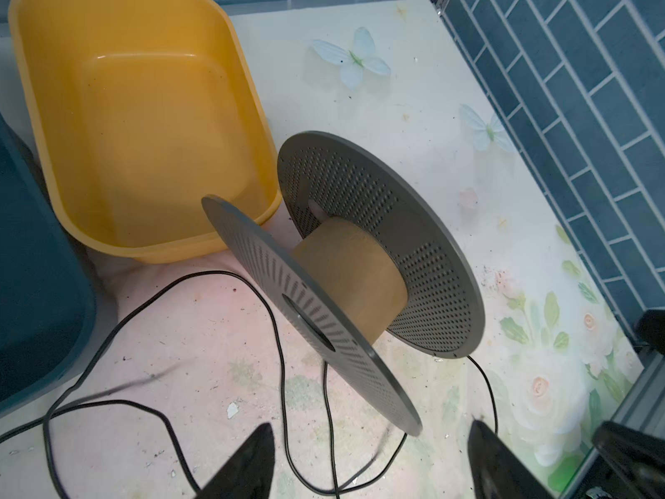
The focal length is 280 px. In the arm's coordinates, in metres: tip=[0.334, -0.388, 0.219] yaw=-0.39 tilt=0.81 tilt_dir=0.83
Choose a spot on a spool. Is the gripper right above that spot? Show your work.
Spool: pixel (352, 281)
Where the gripper would land: (296, 384)
Offset right in the image ≈ 0.014 m
Offset up in the image ≈ 0.066 m
Image right, in the arm's axes = (cos(yaw), sin(yaw)) = (cos(-0.39), sin(-0.39)) = (0.925, -0.380)
Image up, in the arm's axes = (-sin(yaw), cos(yaw)) = (0.380, 0.925)
Move = offset right * image right + offset up * image up = 0.014 * (0.925, -0.380) + 0.066 * (0.380, 0.925) = (0.038, 0.056) m
New position = tip + move = (0.334, -0.388) + (0.038, 0.056) = (0.372, -0.332) m
Length of the move = sqrt(0.038^2 + 0.056^2) = 0.068 m
Lined up (within 0.02 m)? 0.068 >= 0.02, so no
